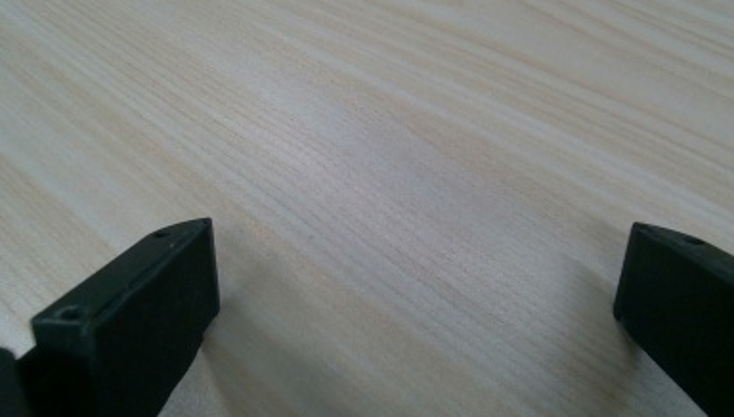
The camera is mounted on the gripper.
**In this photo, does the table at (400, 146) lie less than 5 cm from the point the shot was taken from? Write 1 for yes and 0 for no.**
0

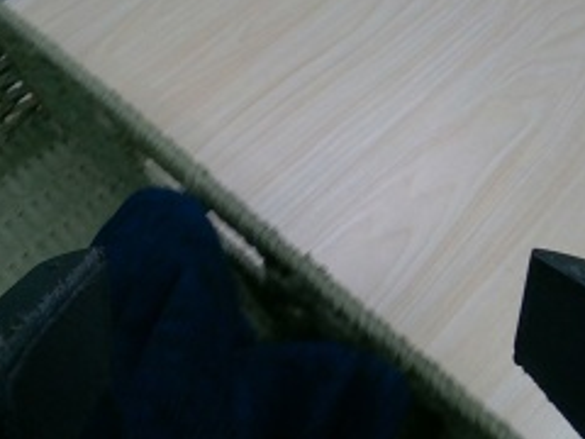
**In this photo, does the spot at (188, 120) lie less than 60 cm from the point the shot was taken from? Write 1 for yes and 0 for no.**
1

